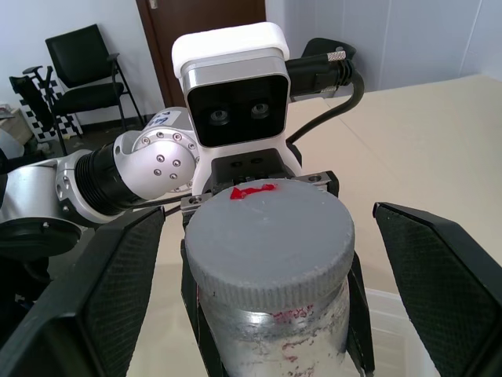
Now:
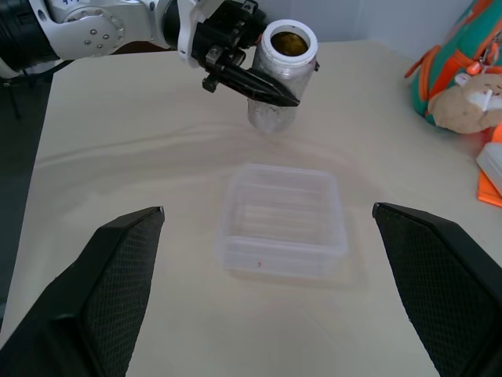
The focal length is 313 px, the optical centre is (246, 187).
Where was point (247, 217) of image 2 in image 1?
hidden
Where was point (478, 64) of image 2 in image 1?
out of view
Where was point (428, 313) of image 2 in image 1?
on the gripper
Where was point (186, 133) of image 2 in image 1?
hidden
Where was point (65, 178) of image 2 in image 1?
hidden
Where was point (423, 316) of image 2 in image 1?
on the gripper
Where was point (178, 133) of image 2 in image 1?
hidden
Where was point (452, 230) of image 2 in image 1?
on the gripper
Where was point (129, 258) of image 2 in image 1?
on the gripper
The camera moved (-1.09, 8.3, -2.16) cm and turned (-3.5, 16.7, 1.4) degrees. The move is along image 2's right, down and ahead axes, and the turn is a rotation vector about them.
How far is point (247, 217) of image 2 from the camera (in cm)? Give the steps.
Same point in image 1: hidden, so can't triangulate
Depth by eye: about 31.4 cm
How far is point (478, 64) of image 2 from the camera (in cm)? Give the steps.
Same point in image 1: out of view, so can't triangulate
Depth by eye: about 41.7 cm
